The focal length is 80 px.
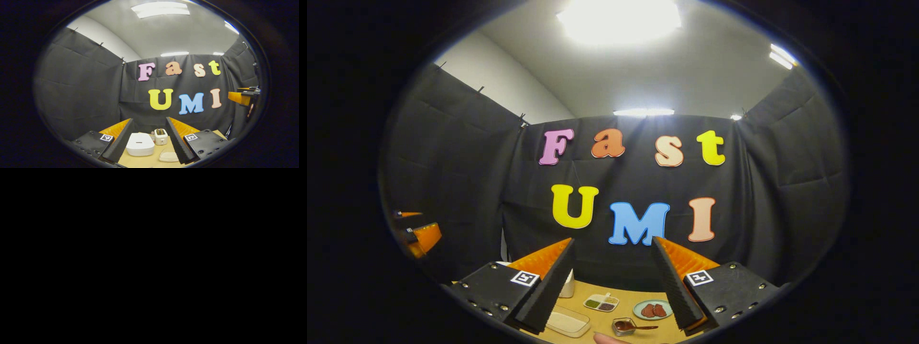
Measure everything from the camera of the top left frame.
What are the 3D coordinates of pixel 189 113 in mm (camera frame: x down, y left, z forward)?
(416, -527, 815)

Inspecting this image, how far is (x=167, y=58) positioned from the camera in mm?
1164

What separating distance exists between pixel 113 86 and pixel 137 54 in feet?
8.132

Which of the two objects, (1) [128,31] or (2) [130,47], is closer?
(1) [128,31]

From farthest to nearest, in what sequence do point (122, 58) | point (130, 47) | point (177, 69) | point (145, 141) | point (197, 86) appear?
point (130, 47), point (122, 58), point (177, 69), point (197, 86), point (145, 141)

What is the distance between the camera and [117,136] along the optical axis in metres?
0.073

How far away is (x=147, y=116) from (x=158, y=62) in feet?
3.235

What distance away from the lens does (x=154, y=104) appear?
101.8cm

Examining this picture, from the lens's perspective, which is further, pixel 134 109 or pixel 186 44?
pixel 186 44

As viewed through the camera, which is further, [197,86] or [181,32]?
[181,32]

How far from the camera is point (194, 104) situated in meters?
0.833

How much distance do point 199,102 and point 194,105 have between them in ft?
0.270

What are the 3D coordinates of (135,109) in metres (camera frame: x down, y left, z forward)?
(0.416, 0.216, 1.084)

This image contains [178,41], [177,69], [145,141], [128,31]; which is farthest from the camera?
[178,41]

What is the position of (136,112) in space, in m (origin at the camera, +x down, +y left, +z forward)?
(0.467, 0.197, 1.066)

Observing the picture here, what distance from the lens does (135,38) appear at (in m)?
2.111

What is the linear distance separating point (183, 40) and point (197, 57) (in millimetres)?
1455

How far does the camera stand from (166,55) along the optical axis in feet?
3.909

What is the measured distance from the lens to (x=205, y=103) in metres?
0.757

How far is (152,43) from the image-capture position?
89.32 inches

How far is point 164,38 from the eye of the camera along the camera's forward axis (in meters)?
1.967

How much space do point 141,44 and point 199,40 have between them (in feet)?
6.915

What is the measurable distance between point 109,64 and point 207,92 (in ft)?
5.209
